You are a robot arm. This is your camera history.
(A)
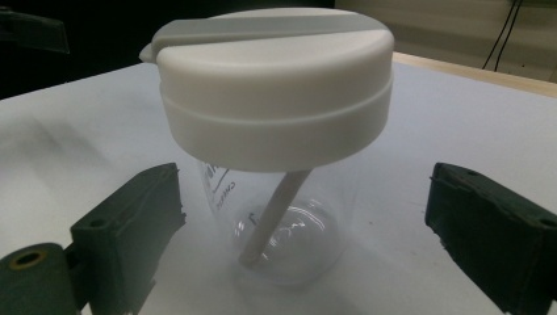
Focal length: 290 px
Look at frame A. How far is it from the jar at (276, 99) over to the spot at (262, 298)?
111 millimeters
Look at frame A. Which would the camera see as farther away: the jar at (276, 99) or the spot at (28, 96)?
the spot at (28, 96)
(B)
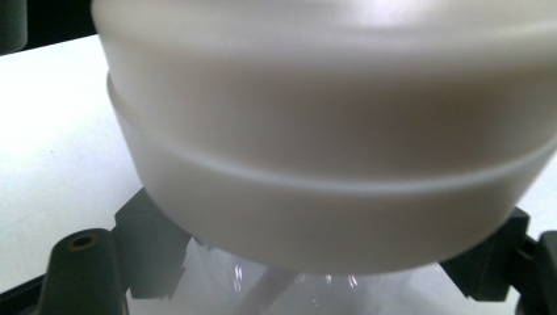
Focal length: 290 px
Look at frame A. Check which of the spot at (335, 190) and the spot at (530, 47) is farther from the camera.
the spot at (530, 47)
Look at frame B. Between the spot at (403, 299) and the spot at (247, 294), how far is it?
71 millimeters
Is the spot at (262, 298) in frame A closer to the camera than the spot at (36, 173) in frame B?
yes
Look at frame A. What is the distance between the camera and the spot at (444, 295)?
139 millimeters
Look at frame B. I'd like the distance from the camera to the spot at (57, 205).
158 millimeters
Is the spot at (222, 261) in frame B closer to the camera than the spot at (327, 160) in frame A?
no
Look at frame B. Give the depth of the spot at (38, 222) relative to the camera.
149 millimeters
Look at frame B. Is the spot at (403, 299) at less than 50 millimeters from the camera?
no
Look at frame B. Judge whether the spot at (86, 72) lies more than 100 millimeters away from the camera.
yes
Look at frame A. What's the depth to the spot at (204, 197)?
200 millimeters
